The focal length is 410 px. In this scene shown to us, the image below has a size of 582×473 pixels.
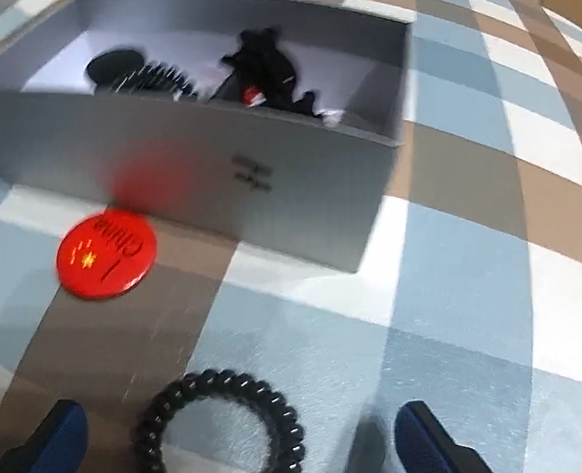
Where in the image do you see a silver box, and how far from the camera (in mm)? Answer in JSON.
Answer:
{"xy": [207, 182], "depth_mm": 136}

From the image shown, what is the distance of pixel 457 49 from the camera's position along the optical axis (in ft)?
0.920

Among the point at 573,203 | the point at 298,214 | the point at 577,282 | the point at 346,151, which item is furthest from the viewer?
the point at 573,203

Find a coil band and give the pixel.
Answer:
[154,80]

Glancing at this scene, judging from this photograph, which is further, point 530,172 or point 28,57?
point 530,172

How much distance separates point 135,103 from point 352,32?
10.7 centimetres

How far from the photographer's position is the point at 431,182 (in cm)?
18.6

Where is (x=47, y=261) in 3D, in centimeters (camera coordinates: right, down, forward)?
(-10.2, 0.8, 14.9)

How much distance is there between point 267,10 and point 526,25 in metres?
0.359

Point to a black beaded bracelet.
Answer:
[220, 446]

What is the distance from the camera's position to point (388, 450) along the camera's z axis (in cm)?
11.5

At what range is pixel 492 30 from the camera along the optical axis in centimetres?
32.3

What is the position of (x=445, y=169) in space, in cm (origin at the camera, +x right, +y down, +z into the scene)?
(7.7, -3.5, 19.3)

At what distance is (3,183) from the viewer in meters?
0.176

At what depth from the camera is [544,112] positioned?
0.243 meters

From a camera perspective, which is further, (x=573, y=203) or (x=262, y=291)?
(x=573, y=203)

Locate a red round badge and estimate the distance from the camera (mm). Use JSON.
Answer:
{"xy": [106, 258], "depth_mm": 144}

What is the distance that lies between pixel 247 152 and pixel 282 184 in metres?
0.015

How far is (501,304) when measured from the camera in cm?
15.0

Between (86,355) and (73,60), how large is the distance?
0.171m

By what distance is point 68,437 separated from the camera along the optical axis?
84 mm
